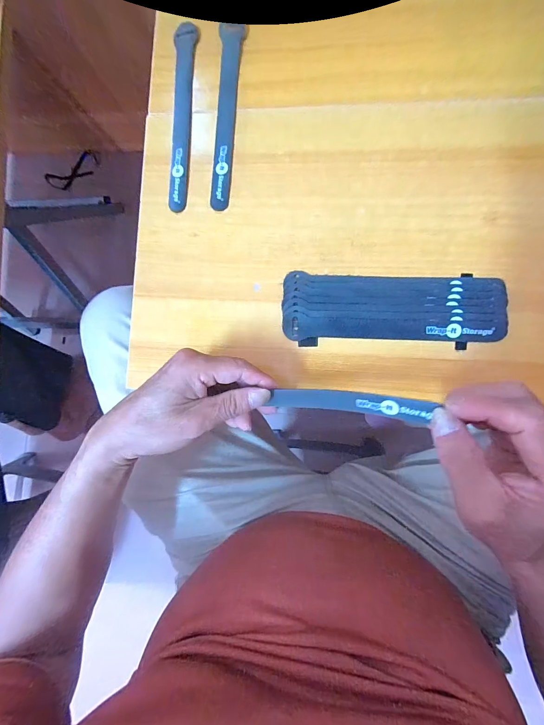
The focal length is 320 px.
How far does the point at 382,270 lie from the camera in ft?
1.023

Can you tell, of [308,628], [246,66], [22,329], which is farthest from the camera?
[22,329]

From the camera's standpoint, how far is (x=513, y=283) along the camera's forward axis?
0.292m

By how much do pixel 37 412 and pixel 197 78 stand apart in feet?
2.558

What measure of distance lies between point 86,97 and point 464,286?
1.073 m

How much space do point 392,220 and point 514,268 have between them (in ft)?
0.387

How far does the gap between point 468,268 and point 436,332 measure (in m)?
0.067

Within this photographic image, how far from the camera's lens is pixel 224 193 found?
0.333m

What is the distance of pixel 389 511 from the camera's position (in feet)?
1.263

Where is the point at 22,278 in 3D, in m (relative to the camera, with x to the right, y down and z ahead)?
(-0.656, -0.222, 0.842)

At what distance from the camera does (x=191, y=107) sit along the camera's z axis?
13.44 inches

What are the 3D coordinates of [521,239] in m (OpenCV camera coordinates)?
(0.231, -0.114, 0.295)

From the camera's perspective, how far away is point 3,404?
684 mm

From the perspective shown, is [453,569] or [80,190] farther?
[80,190]

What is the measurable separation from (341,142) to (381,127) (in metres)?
0.039

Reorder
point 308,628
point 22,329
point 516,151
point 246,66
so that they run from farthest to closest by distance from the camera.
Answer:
point 22,329, point 246,66, point 516,151, point 308,628

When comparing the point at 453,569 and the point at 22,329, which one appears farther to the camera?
the point at 22,329

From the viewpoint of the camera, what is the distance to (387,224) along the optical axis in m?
0.314

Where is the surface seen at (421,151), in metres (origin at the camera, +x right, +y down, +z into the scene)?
(0.144, -0.204, 0.308)

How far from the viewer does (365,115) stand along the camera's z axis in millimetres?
317

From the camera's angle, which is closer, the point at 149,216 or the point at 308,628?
the point at 308,628

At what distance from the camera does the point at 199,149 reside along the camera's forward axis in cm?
33.8

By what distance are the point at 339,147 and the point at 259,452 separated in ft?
1.190
